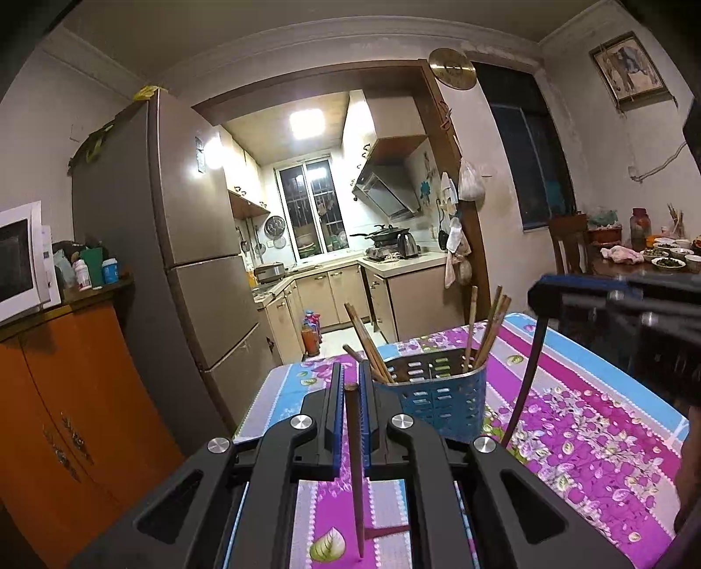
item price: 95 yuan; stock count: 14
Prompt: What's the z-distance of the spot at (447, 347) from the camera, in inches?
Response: 25.6 inches

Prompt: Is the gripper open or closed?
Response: Closed on a thin stick

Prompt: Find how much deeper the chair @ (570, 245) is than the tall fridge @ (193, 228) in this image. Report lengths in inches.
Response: 24.2 inches

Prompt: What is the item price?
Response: 95 yuan

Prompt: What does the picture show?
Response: A gripper holds a thin stick over a table with a floral cloth and a blue basket of sticks, with a fridge and a kitchen behind.

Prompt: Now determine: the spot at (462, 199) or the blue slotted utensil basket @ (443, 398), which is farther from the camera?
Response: the spot at (462, 199)

